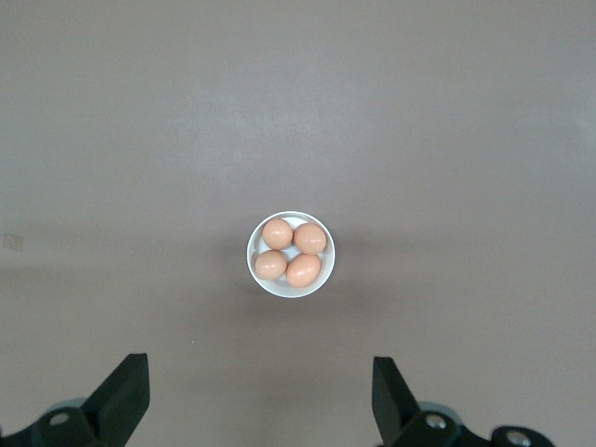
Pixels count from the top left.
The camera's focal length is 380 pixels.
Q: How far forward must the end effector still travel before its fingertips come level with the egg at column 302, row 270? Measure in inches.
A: 13.8 in
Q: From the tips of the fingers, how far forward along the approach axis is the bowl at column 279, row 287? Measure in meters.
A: 0.362 m
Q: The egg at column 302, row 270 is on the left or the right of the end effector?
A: right
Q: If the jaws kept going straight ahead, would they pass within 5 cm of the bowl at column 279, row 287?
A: no
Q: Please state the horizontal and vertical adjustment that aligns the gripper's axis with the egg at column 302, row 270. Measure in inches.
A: right 1.3 in, down 1.7 in
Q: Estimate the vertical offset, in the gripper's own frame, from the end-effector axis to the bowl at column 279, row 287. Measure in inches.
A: down 2.7 in
